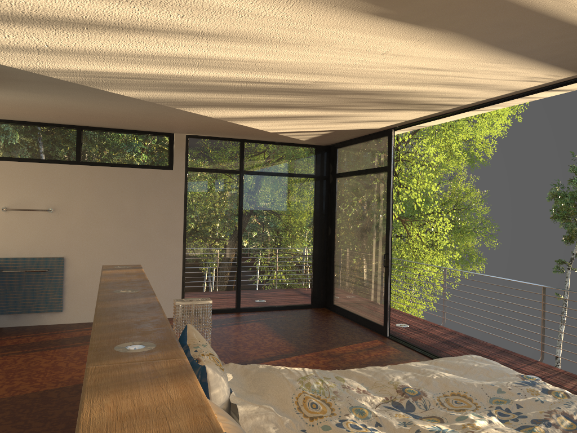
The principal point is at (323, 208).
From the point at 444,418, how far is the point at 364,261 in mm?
4307

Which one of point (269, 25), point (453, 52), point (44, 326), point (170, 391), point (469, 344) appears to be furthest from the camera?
point (44, 326)

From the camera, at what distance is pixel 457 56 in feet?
7.85

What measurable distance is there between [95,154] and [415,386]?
5366 millimetres

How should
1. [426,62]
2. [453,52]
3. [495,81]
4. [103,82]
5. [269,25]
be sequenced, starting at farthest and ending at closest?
[495,81] > [426,62] > [453,52] > [103,82] > [269,25]

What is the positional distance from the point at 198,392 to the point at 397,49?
1556 mm

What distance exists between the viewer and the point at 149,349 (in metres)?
1.76

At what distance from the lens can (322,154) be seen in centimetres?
763

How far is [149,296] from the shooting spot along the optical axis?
2.81m

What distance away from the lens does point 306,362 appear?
487 centimetres

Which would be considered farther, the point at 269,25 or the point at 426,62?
the point at 426,62

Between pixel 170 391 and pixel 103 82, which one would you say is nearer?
pixel 170 391

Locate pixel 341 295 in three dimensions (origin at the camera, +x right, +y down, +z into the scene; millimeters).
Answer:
(262, 1239, 7122)

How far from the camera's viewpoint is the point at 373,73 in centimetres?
257

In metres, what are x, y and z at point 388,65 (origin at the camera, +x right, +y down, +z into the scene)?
(0.32, -0.70, 2.41)

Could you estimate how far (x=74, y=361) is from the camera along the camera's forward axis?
472 centimetres

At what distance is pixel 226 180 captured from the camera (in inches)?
278

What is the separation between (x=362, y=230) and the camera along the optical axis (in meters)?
6.58

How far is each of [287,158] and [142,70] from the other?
17.9 ft

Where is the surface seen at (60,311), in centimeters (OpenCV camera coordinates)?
(-325, 126, 614)

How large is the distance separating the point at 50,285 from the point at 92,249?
0.62 meters

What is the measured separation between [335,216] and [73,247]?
3519 millimetres
